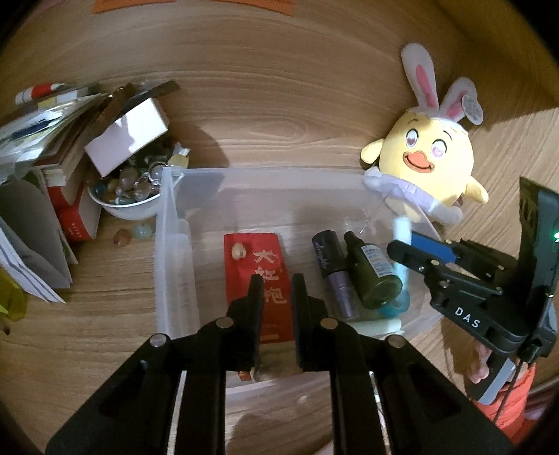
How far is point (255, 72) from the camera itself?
0.197 meters

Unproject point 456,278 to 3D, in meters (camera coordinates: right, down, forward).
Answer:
(0.122, 0.035, 0.111)

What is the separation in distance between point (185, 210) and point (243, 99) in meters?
0.142

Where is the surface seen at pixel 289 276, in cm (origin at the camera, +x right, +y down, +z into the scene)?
(1.0, 4.6, 20.5)

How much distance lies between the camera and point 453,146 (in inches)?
8.44

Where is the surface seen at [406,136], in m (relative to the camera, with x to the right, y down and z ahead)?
(0.184, -0.131, 0.260)

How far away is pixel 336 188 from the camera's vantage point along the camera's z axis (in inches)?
8.76

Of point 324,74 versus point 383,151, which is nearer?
point 324,74

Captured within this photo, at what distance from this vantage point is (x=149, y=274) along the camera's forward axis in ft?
0.558

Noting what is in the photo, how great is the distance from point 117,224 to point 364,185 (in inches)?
10.90

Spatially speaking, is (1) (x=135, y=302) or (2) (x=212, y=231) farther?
(2) (x=212, y=231)

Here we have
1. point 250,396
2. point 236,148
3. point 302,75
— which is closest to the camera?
point 250,396

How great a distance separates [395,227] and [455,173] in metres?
0.163

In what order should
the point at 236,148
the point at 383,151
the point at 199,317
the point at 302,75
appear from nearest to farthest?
the point at 199,317 < the point at 302,75 < the point at 236,148 < the point at 383,151

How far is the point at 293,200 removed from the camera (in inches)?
8.47

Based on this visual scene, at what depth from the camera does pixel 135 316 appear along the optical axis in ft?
0.468

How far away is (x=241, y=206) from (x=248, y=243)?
0.035 meters

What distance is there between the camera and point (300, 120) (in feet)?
0.875

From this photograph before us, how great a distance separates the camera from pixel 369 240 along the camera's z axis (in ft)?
0.881

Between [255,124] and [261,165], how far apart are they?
0.217 ft

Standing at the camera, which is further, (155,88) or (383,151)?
(383,151)

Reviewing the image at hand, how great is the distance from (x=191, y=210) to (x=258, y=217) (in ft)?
0.222

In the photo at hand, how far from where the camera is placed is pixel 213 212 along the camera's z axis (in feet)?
0.643
